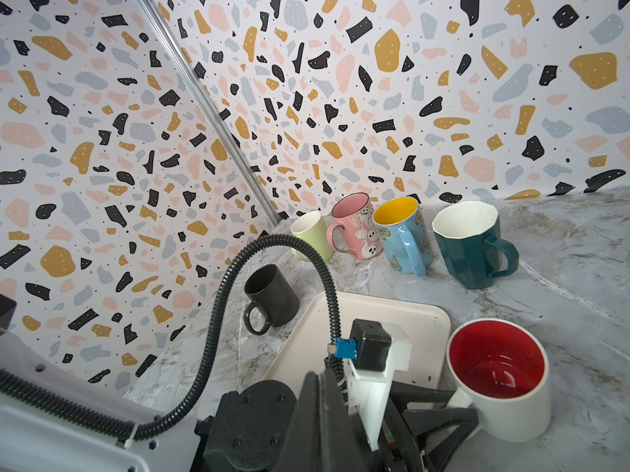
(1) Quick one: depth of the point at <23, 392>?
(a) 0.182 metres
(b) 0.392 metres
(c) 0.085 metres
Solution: (a)
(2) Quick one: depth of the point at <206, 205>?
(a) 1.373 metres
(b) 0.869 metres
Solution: (b)
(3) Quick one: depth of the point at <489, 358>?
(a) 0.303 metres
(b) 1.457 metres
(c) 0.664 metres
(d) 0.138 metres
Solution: (a)
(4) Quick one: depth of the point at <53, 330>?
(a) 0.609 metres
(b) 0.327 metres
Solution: (a)
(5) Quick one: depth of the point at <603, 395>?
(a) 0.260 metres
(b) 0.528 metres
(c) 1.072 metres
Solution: (a)
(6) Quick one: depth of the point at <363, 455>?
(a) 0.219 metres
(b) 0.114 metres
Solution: (a)
